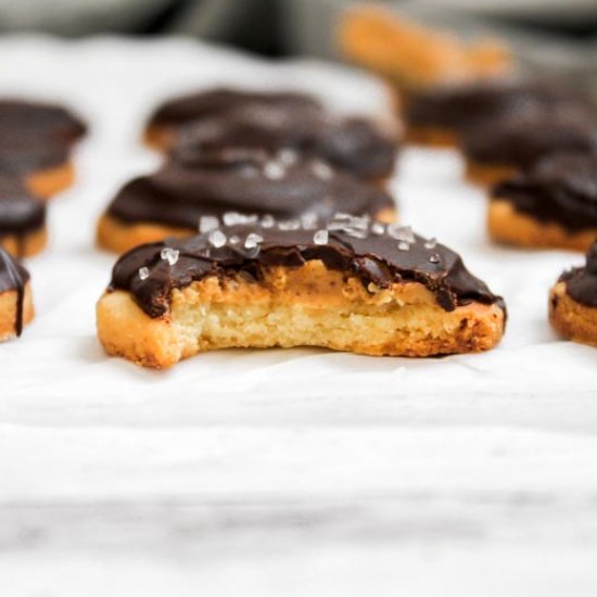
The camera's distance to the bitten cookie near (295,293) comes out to 241 mm.
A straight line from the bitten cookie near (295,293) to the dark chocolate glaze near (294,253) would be 6 mm long.
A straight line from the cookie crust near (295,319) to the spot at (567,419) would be 41 mm long.
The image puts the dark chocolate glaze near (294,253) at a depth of 241 mm.
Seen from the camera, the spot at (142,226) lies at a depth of 306 mm.
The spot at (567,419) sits 227 mm from the camera.
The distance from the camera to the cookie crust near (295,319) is 241 mm.
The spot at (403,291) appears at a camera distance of 238 mm.
